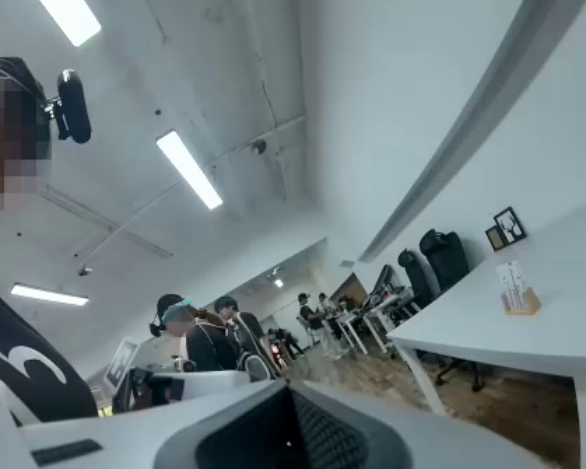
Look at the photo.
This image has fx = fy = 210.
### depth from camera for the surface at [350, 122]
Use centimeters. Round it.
188 centimeters

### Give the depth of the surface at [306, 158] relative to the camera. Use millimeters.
3312 millimeters

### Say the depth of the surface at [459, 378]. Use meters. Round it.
1.22 meters

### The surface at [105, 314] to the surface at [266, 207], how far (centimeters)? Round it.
399 centimeters

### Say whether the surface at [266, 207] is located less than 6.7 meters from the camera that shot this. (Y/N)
Y

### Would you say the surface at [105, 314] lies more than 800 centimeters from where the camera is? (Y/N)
N

